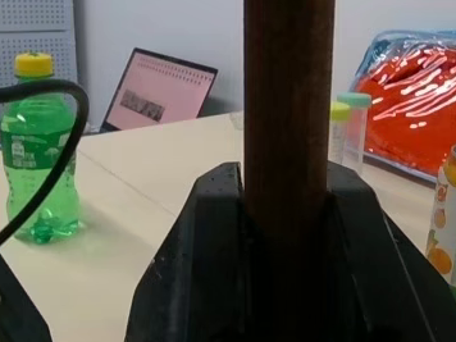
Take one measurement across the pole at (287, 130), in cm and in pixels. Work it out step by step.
Physical size ≈ 1.1 cm
Endpoints: (245, 130), (327, 130)
Size in pixels = 327 - 245 = 82 px
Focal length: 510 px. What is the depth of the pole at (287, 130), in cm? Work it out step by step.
Depth = focal length × physical size / size in pixels = 510 × 1.1 / 82 = 6.8 cm
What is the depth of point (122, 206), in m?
0.525
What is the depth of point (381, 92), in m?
0.694
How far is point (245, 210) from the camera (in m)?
0.075
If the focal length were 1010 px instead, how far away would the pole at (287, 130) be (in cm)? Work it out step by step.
Depth = focal length × physical size / size in pixels = 1010 × 1.1 / 82 = 13.5 cm
